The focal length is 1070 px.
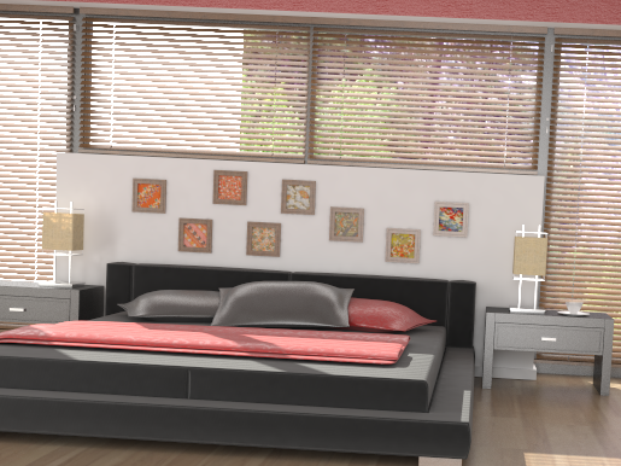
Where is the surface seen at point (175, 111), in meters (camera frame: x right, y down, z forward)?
(-0.82, -0.74, 6.78)

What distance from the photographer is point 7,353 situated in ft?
14.3

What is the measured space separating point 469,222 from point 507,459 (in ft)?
7.78

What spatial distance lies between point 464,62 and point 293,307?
6.62 ft

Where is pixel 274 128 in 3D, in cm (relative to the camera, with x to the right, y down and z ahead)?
(-22, -64, 676)

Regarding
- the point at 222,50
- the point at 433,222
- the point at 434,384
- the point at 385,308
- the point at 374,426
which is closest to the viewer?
the point at 374,426

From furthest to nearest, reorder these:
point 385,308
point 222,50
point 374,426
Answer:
point 222,50
point 385,308
point 374,426

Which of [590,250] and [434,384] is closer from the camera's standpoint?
[434,384]

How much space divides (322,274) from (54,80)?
2142 millimetres

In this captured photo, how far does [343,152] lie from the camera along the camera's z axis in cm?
663

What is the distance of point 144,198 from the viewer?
654 centimetres

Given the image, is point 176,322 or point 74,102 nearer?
point 176,322

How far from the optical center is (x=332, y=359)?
4360 mm

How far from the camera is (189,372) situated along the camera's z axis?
4.14 meters

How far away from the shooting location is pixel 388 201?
6312 mm

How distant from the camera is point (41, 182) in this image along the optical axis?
22.8ft

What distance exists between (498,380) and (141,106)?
2.77 metres

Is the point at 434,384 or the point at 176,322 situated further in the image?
the point at 176,322

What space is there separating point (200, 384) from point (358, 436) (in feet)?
2.18

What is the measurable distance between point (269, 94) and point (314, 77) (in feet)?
0.98

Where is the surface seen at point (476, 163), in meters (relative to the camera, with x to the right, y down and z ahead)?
(1.02, -0.43, 6.51)

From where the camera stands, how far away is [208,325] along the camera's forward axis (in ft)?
18.5

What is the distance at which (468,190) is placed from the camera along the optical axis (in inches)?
246
